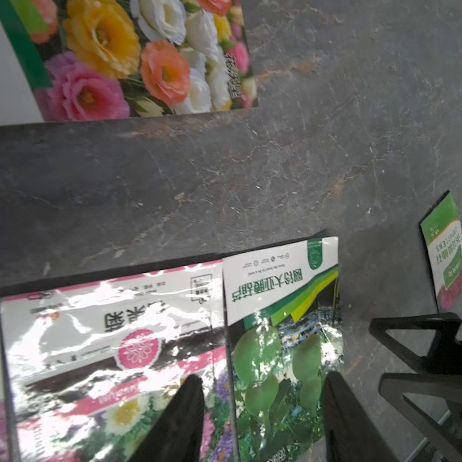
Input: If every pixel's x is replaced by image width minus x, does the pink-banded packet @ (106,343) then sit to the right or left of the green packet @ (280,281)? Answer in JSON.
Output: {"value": "right"}
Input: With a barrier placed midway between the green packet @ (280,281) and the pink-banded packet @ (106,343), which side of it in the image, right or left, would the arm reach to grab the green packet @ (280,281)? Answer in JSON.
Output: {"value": "right"}
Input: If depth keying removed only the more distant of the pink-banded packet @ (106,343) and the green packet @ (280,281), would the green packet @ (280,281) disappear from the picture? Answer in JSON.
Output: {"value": "yes"}
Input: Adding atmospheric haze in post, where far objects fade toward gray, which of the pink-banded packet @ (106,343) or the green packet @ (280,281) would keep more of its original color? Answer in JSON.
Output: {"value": "the pink-banded packet"}
